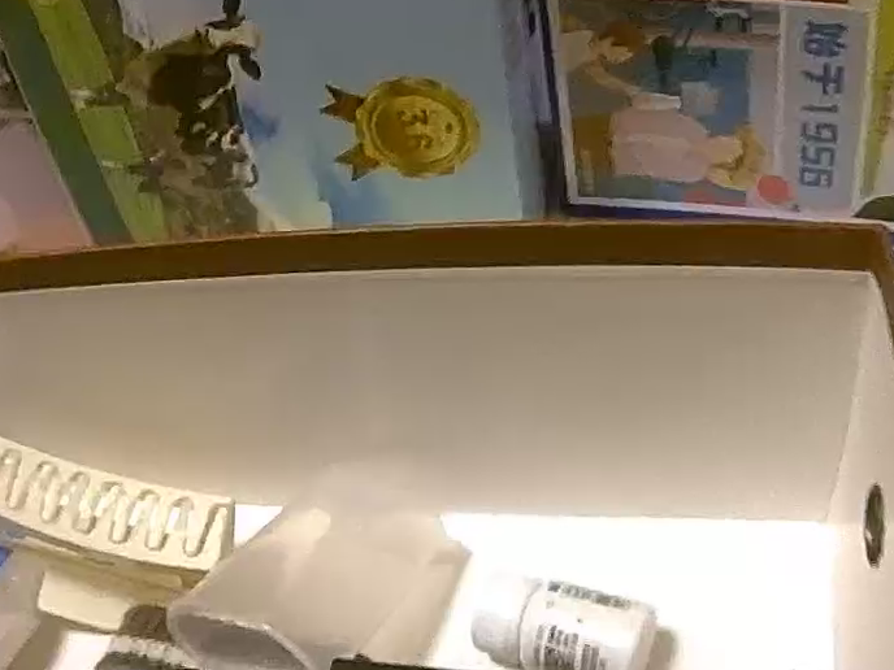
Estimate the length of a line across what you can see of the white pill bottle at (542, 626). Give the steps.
True size: about 5.1 cm
Edge pixels: (473, 617), (653, 643)
Size in pixels = sqrt((653 - 473)^2 + (643 - 617)^2) = 182 px
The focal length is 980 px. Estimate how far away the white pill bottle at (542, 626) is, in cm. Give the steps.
Distance = focal length * true size / size in pixels = 980 * 5.1 / 182 = 27.5 cm
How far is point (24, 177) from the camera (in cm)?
38.9
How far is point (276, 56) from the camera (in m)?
0.331
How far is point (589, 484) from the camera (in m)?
0.294
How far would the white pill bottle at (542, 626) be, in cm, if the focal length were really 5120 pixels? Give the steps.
Distance = focal length * true size / size in pixels = 5120 * 5.1 / 182 = 143.5 cm
